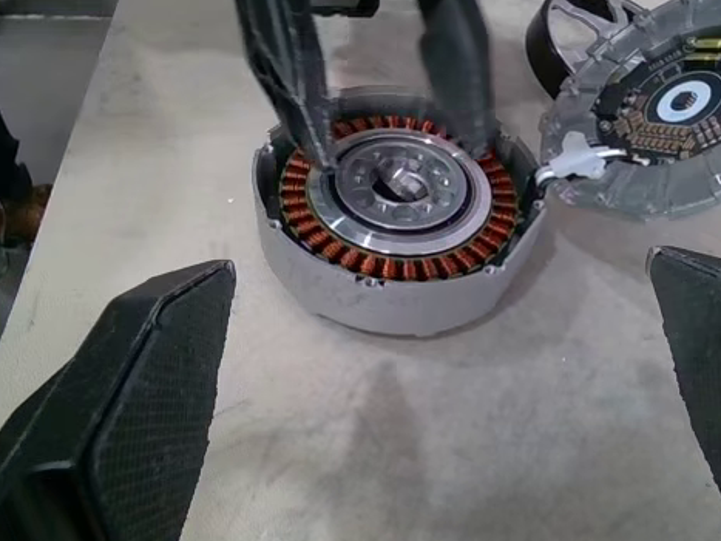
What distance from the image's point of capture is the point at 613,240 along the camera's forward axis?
209 mm

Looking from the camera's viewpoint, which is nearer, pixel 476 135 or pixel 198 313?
pixel 198 313

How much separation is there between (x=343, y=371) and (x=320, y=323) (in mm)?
18

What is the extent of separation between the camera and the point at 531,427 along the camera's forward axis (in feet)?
0.532

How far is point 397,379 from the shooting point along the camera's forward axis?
172 millimetres

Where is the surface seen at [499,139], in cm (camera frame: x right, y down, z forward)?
(4.9, -4.6, 21.1)

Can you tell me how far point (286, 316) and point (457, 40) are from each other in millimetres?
104

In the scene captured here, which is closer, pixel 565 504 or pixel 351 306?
pixel 565 504

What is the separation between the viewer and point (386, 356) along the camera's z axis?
176 mm

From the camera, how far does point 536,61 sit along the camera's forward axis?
0.251 metres

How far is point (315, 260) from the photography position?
16.8 cm

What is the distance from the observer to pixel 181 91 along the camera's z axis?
26.2 centimetres

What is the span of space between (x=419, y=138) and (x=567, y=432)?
0.360 ft

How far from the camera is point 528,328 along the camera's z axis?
18.3cm

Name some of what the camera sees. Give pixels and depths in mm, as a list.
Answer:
- motor housing (392, 269): 174 mm
- spoked rotor (572, 16): 256 mm

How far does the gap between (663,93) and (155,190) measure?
17.5cm

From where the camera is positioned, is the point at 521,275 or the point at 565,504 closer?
the point at 565,504

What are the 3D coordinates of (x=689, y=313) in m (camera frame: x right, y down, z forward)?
(0.049, 0.006, 0.088)
